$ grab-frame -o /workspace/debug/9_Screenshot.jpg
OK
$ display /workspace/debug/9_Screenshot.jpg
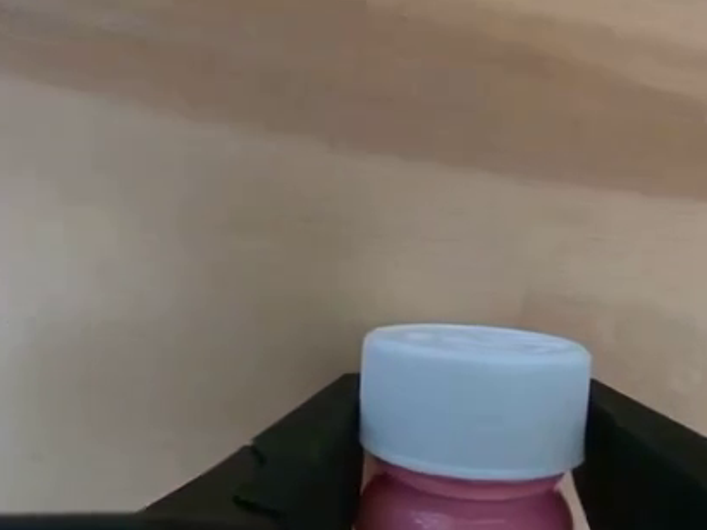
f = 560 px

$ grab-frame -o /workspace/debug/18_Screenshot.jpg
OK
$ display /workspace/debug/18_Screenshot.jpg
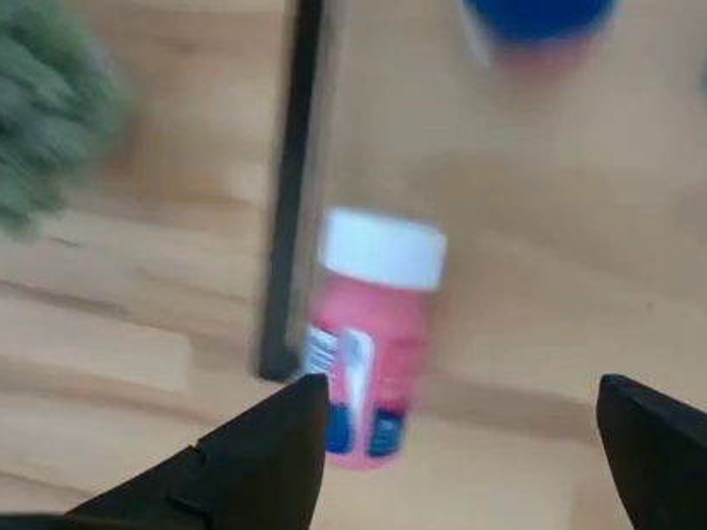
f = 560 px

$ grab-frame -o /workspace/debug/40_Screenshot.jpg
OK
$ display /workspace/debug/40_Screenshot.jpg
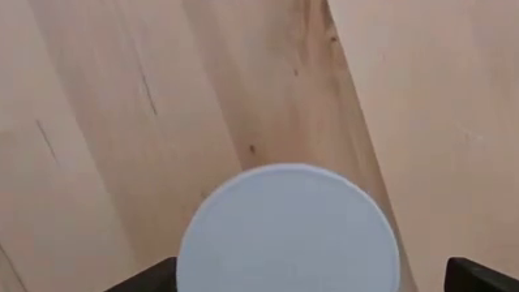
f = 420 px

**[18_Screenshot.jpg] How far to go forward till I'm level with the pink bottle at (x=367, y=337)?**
5.7 centimetres

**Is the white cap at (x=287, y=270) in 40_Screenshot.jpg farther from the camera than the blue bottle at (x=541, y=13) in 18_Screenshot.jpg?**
no

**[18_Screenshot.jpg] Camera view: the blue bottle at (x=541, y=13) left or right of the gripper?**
right

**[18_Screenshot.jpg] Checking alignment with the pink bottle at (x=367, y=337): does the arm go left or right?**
left

